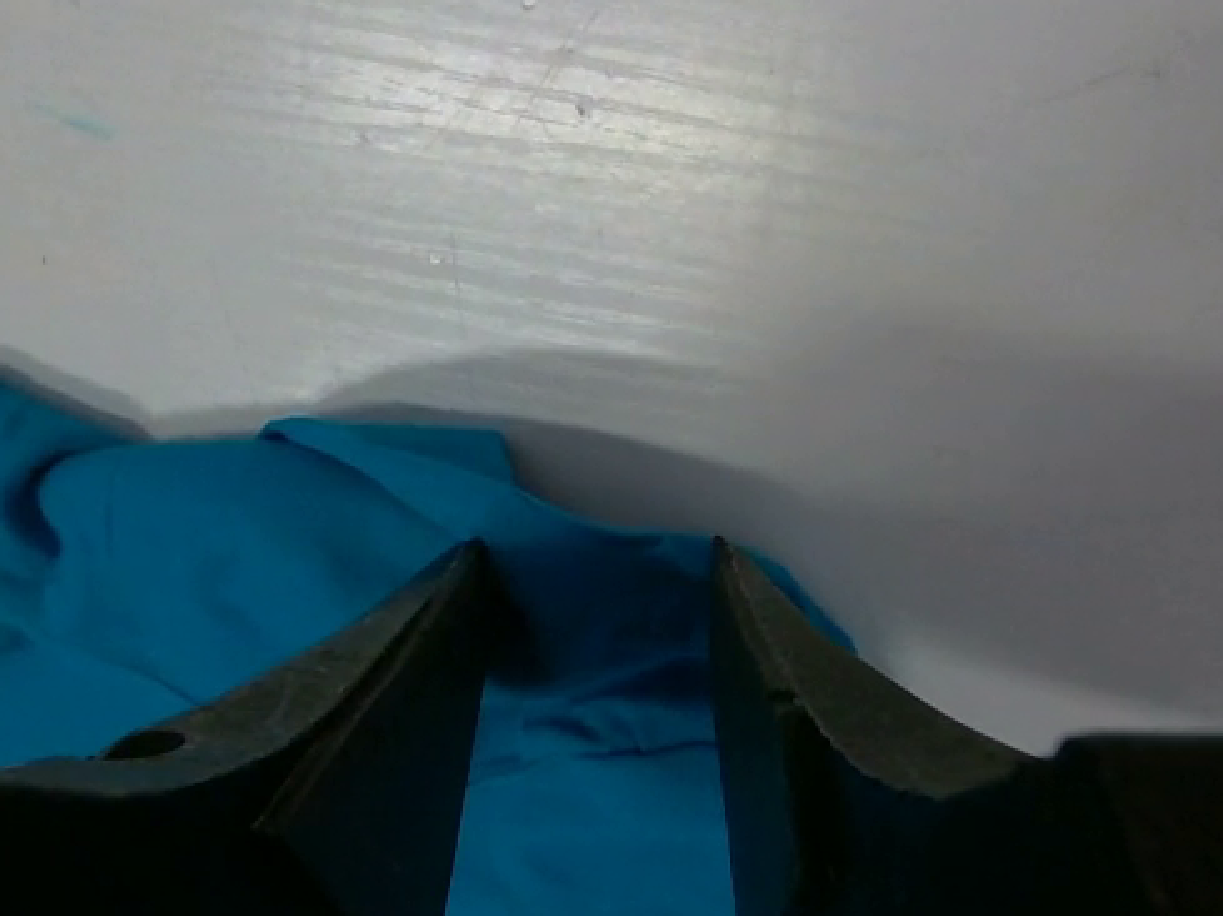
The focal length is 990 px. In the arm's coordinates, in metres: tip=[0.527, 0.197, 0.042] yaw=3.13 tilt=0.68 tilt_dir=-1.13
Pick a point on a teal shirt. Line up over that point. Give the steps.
Teal shirt: pixel (138, 571)
Spot straight below the gripper: (620, 538)
Gap right in the picture ≈ -0.101 m
Gap up in the picture ≈ -0.019 m
Picture right, in the arm's axes = (cos(yaw), sin(yaw)) = (cos(3.13), sin(3.13)) = (-1.000, 0.012)
Picture up, in the arm's axes = (-sin(yaw), cos(yaw)) = (-0.012, -1.000)
Move = gap right * picture right + gap up * picture up = -0.101 * (-1.000, 0.012) + (-0.019) * (-0.012, -1.000) = (0.101, 0.018) m
New position = tip + move = (0.527, 0.197) + (0.101, 0.018) = (0.628, 0.215) m
Length of the move = sqrt(0.101^2 + 0.018^2) = 0.103 m
Lined up before the move (within 0.02 m)? 0.103 >= 0.02, so no
